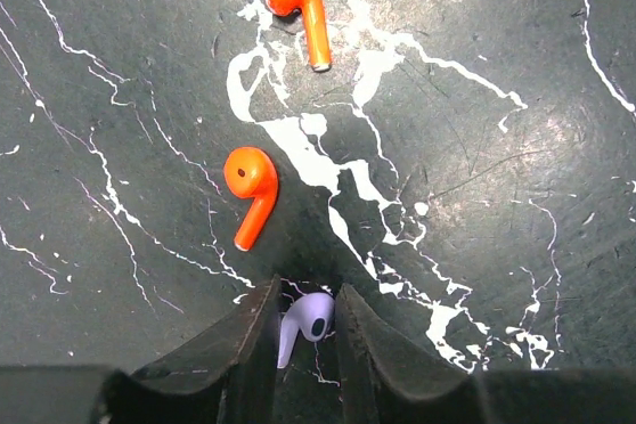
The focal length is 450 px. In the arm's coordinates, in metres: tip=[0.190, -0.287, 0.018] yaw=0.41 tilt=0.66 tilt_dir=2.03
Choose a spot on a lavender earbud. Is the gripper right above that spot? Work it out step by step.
Lavender earbud: pixel (309, 316)
Going straight down, the gripper lands at: (306, 288)
Gap right in the image ≈ 0.001 m
Gap up in the image ≈ -0.008 m
Image right, in the arm's axes = (cos(yaw), sin(yaw)) = (cos(0.41), sin(0.41)) = (0.917, 0.399)
Image up, in the arm's axes = (-sin(yaw), cos(yaw)) = (-0.399, 0.917)
Move = gap right × image right + gap up × image up = 0.001 × (0.917, 0.399) + (-0.008) × (-0.399, 0.917) = (0.004, -0.007) m
Goal = tip + move = (0.190, -0.287) + (0.004, -0.007) = (0.194, -0.294) m
Length of the move = √(0.004² + (-0.007)²) = 0.008 m
Lined up (within 0.02 m)? 0.008 < 0.02, so yes
